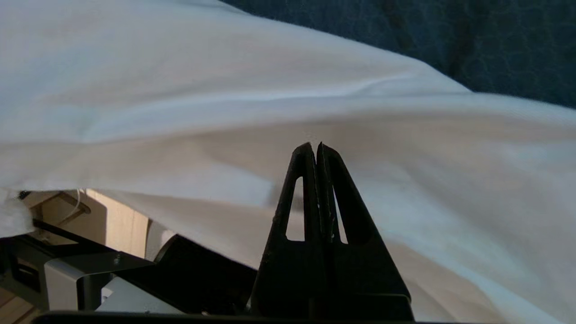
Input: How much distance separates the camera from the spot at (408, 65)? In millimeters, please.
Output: 119 millimeters.
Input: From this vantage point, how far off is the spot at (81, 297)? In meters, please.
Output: 0.387 meters.
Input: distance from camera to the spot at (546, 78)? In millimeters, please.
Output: 111 millimeters.
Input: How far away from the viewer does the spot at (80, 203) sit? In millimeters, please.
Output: 1314 millimeters.
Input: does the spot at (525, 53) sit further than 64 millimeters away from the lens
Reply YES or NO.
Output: YES.
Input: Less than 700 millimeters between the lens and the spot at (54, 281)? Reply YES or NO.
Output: YES.
